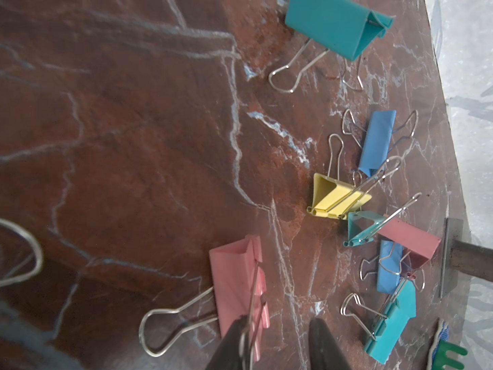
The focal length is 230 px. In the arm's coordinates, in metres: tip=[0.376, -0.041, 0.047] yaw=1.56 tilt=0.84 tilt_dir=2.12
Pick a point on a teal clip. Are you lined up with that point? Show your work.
Teal clip: at (400, 310)
Spot straight below the gripper: (252, 313)
Error right in the picture ≈ 0.168 m
Error up in the picture ≈ -0.056 m
Picture right, in the arm's axes = (cos(yaw), sin(yaw)) = (cos(1.56), sin(1.56)) = (0.011, 1.000)
Picture up, in the arm's axes = (-sin(yaw), cos(yaw)) = (-1.000, 0.011)
Move = error right × picture right + error up × picture up = 0.168 × (0.011, 1.000) + (-0.056) × (-1.000, 0.011) = (0.058, 0.167) m
Goal = tip + move = (0.376, -0.041) + (0.058, 0.167) = (0.434, 0.126) m
Distance to move = √(0.058² + 0.167²) = 0.177 m
Lined up (within 0.02 m)? 0.177 ≥ 0.02, so no
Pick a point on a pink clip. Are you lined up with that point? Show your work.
Pink clip: at (422, 243)
Spot straight below the gripper: (252, 313)
Error right in the picture ≈ 0.171 m
Error up in the picture ≈ 0.008 m
Picture right, in the arm's axes = (cos(yaw), sin(yaw)) = (cos(1.56), sin(1.56)) = (0.011, 1.000)
Picture up, in the arm's axes = (-sin(yaw), cos(yaw)) = (-1.000, 0.011)
Move = error right × picture right + error up × picture up = 0.171 × (0.011, 1.000) + 0.008 × (-1.000, 0.011) = (-0.006, 0.171) m
Goal = tip + move = (0.376, -0.041) + (-0.006, 0.171) = (0.370, 0.130) m
Distance to move = √((-0.006)² + 0.171²) = 0.171 m
Lined up (within 0.02 m)? 0.171 ≥ 0.02, so no
